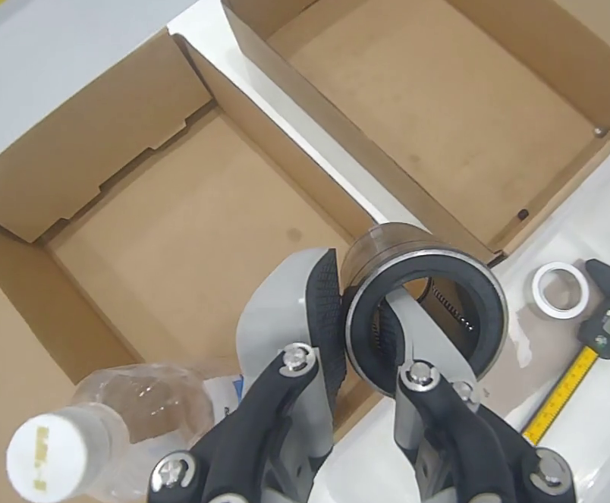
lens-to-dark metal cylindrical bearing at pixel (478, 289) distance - 11.3 centimetres
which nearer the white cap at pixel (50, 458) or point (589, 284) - the white cap at pixel (50, 458)
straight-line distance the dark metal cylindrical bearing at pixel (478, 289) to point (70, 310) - 30.8 centimetres
